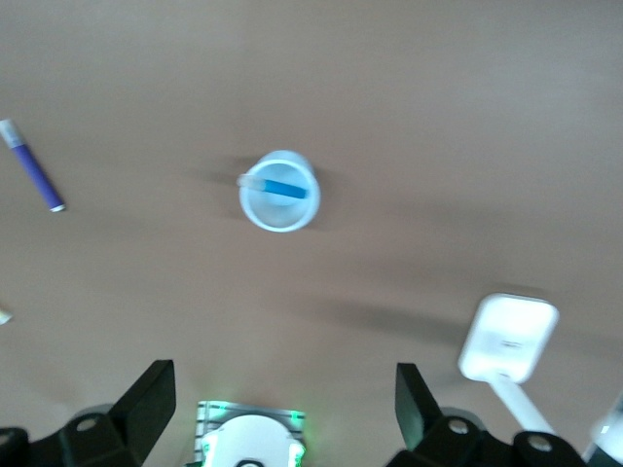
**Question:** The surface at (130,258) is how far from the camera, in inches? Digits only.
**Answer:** 22.9

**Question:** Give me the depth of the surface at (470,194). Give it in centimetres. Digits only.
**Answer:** 55.3

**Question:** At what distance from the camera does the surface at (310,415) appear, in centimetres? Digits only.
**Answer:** 70.1

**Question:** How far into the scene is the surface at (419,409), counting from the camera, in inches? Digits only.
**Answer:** 4.5

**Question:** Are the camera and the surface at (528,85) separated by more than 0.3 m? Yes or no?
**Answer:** Yes

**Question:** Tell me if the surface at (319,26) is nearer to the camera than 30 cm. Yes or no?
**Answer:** No

